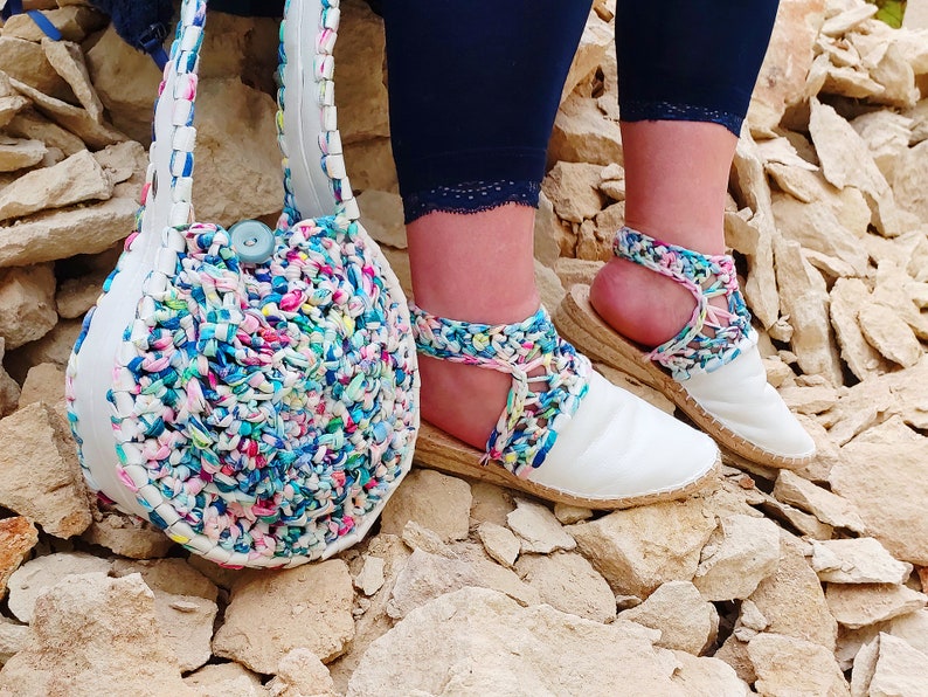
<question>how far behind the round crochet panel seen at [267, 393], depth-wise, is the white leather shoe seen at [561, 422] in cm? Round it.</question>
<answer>Looks like 18 cm.</answer>
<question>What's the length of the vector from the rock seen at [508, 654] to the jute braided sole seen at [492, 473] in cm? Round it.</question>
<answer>Around 24 cm, point to point.</answer>
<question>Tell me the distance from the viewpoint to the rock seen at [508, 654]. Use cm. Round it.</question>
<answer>Roughly 83 cm from the viewpoint.</answer>
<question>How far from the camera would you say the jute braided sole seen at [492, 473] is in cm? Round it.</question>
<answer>I'd estimate 106 cm.</answer>
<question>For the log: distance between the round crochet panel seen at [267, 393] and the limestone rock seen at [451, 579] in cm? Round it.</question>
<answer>Just about 19 cm.</answer>
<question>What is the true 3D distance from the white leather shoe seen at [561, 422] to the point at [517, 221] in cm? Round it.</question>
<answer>About 16 cm apart.</answer>
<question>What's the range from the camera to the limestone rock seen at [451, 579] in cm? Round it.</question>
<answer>The camera is 93 cm from the limestone rock seen at [451, 579].</answer>
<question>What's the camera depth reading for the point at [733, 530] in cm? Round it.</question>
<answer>The camera is 105 cm from the point at [733, 530].</answer>
